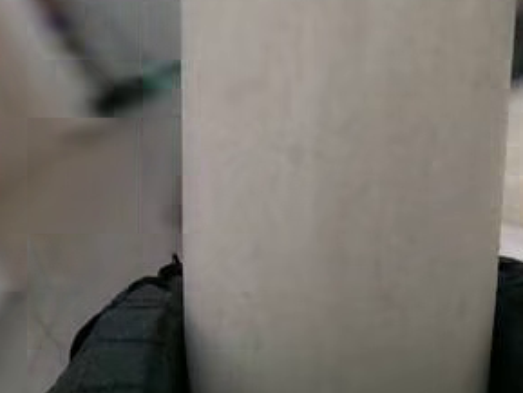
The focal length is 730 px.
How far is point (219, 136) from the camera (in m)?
0.069
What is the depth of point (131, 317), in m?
0.077
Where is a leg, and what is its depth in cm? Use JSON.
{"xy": [351, 185], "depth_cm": 6.5}
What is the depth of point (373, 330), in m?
0.068
